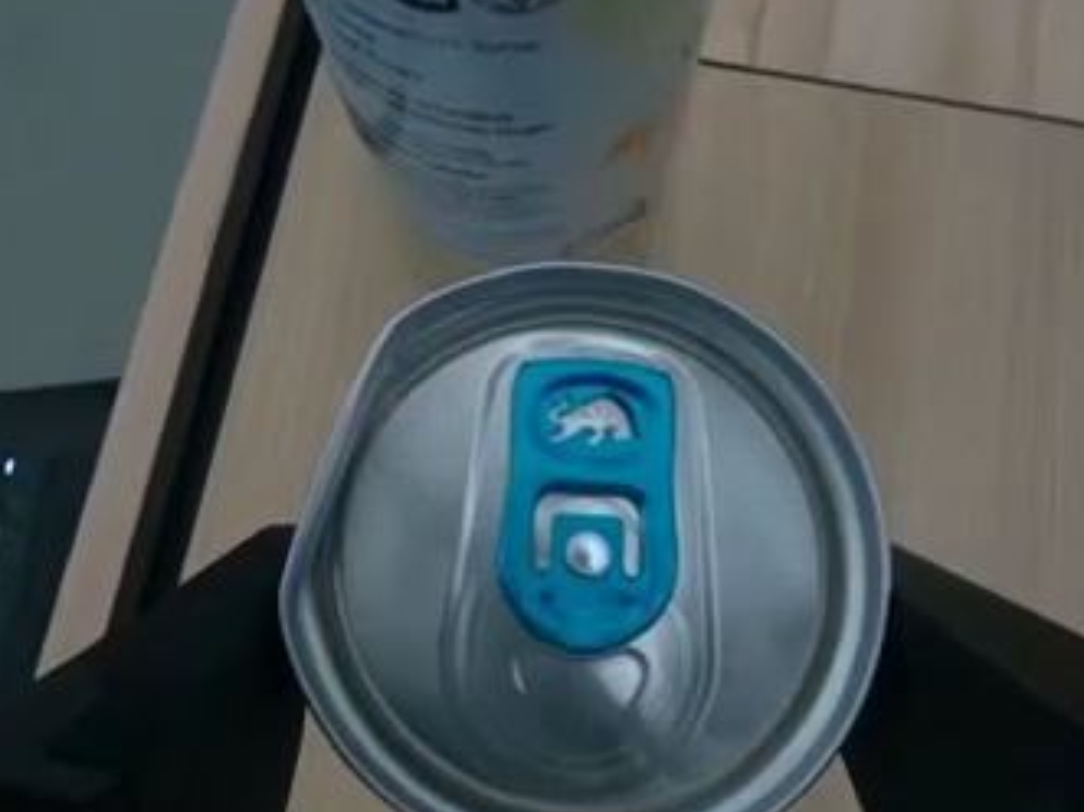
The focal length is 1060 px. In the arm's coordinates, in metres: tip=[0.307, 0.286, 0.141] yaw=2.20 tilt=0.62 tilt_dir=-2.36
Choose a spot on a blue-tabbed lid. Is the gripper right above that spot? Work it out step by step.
Blue-tabbed lid: pixel (587, 545)
Where the gripper would land: (592, 587)
Error right in the image ≈ 0.001 m
Error up in the image ≈ 0.001 m
Image right, in the arm's axes = (cos(yaw), sin(yaw)) = (cos(2.20), sin(2.20)) = (-0.589, 0.808)
Image up, in the arm's axes = (-sin(yaw), cos(yaw)) = (-0.808, -0.589)
Move = error right × image right + error up × image up = 0.001 × (-0.589, 0.808) + 0.001 × (-0.808, -0.589) = (-0.001, 0.000) m
Goal = tip + move = (0.307, 0.286) + (-0.001, 0.000) = (0.306, 0.286) m
Length of the move = √((-0.001)² + 0.000²) = 0.001 m
Lined up (within 0.02 m)? 0.001 < 0.02, so yes
